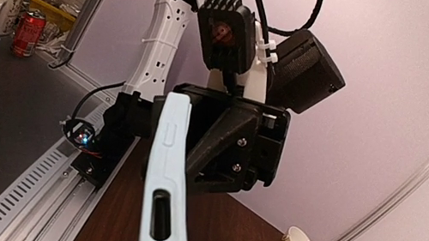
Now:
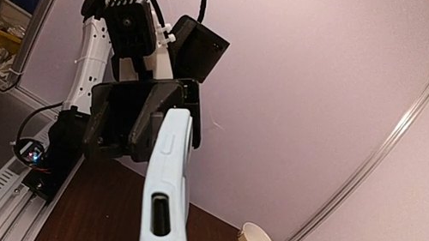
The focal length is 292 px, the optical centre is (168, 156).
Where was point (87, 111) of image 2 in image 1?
[150, 99]
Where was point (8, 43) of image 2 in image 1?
[60, 19]
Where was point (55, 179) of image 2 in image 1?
[106, 164]
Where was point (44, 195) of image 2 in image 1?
[93, 180]
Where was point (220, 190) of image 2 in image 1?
[268, 191]
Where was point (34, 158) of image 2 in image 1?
[84, 140]
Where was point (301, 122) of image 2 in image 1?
[356, 129]
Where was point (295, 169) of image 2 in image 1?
[344, 177]
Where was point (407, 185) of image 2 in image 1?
out of view
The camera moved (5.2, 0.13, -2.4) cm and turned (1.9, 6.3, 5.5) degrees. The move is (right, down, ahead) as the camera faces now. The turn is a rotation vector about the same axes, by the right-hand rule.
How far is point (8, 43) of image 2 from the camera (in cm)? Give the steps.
In image 1: (60, 19)
Lens distortion: too large to triangulate
Estimated depth ≈ 77.0 cm
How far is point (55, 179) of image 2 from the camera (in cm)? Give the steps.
In image 1: (106, 164)
Lens distortion: too large to triangulate
Estimated depth ≈ 55.7 cm
